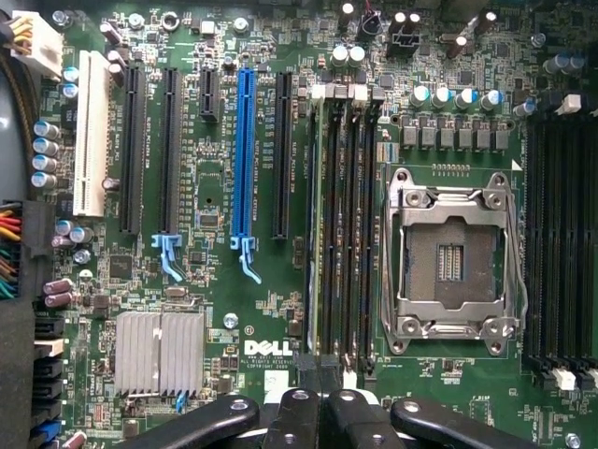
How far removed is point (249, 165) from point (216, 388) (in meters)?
0.124

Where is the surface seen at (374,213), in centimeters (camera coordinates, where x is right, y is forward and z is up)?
(4.2, 20.6, 0.8)

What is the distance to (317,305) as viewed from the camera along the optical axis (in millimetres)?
194

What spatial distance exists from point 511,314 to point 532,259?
0.033 m

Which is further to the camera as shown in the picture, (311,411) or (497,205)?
(497,205)

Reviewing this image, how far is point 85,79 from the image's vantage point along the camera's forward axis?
19.0cm

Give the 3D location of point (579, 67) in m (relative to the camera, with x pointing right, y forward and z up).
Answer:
(0.159, 0.205, 0.091)

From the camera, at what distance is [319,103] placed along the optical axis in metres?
0.187

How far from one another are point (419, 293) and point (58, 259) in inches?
7.89

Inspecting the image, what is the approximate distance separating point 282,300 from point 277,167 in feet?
0.241

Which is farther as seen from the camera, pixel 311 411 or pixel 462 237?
pixel 462 237

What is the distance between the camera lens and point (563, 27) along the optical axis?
21.3 cm

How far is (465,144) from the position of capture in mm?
203

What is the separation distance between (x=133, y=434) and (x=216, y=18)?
237 millimetres

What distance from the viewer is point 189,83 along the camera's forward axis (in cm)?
20.6

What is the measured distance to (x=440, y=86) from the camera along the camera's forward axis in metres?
0.210

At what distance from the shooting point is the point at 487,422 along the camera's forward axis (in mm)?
207

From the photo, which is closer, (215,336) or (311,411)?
(311,411)

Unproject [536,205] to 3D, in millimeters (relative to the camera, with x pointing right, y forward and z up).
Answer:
(135, 207, 13)

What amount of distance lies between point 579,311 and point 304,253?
0.160m

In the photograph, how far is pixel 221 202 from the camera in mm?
205
